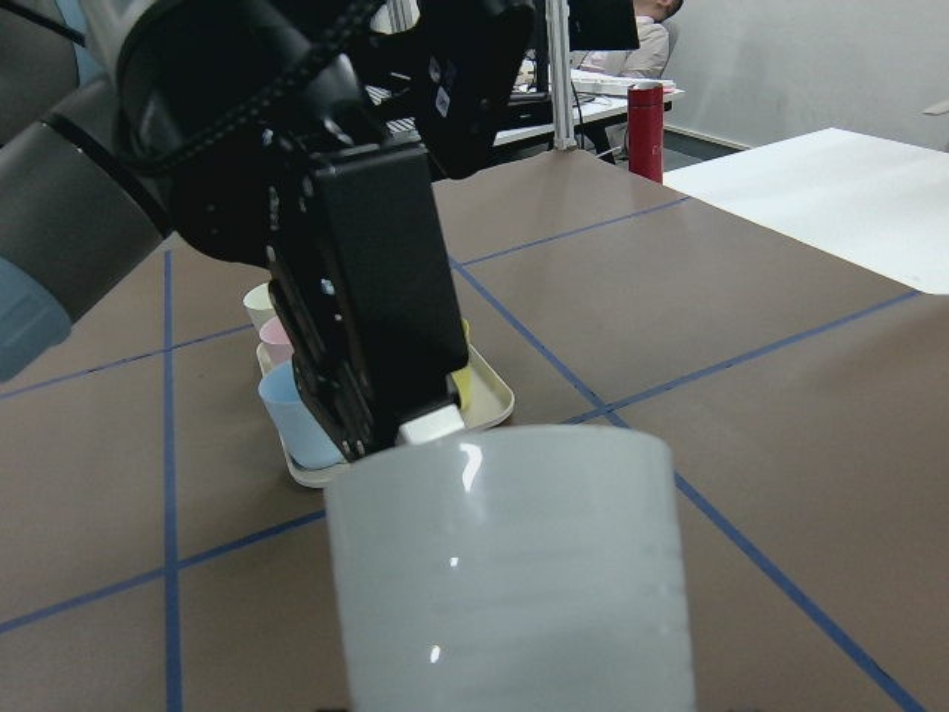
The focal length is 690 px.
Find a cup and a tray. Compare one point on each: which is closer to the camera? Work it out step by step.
Cup: pixel (307, 444), depth ≈ 60.7 cm
Tray: pixel (490, 408), depth ≈ 67.1 cm
Depths: 60.7 < 67.1
Closer: cup
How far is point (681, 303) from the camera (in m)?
0.800
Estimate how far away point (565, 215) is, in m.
1.082
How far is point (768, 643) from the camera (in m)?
0.426
